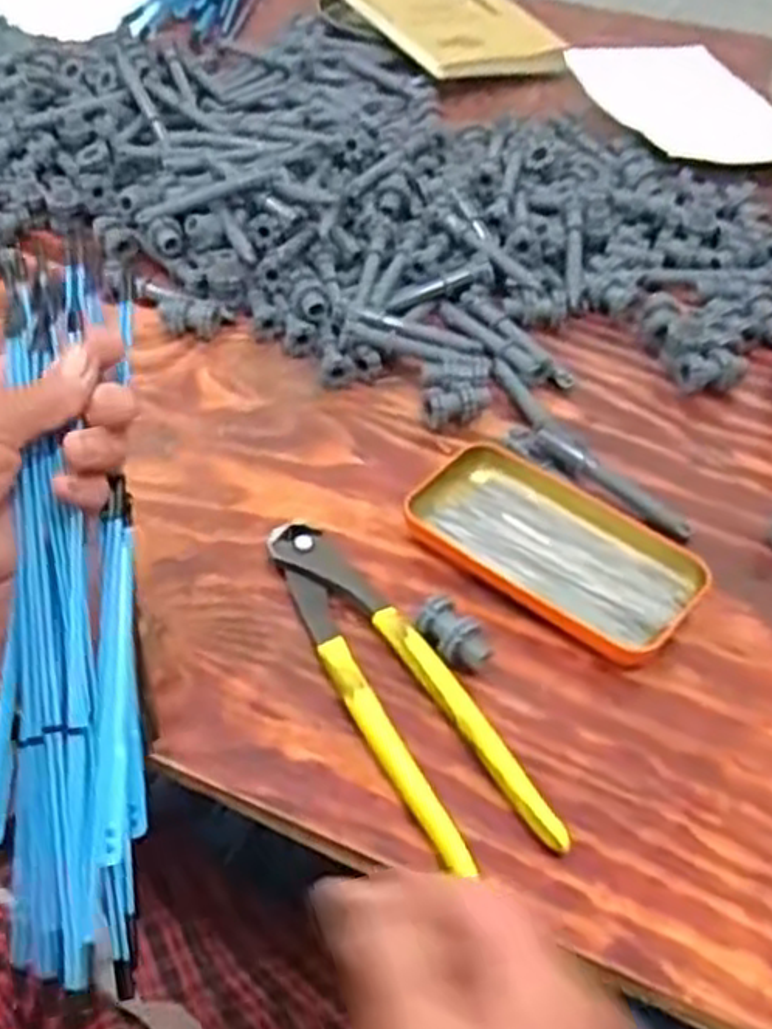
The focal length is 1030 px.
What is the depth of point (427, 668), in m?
0.472
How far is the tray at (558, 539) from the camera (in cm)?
53.2
